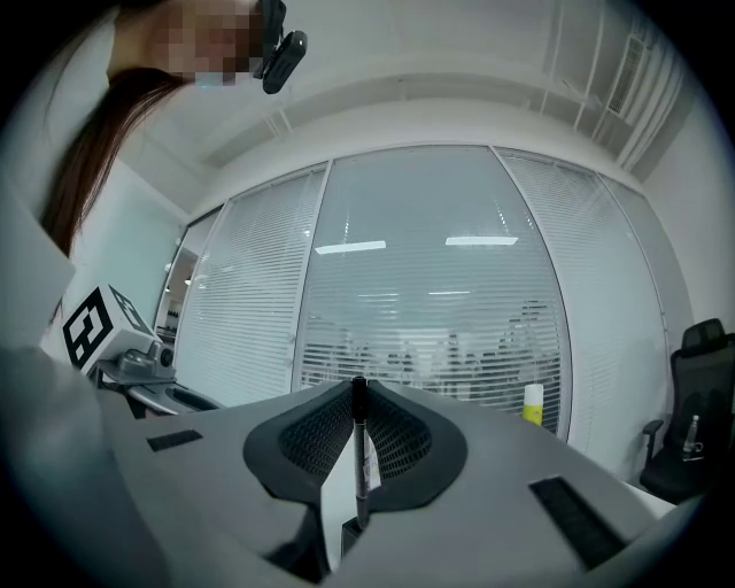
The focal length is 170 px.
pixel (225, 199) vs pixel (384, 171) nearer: pixel (384, 171)
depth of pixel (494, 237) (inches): 24
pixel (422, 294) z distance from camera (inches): 24
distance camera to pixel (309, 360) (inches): 24
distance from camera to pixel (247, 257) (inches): 35
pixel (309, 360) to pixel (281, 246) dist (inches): 24
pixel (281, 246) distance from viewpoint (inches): 33
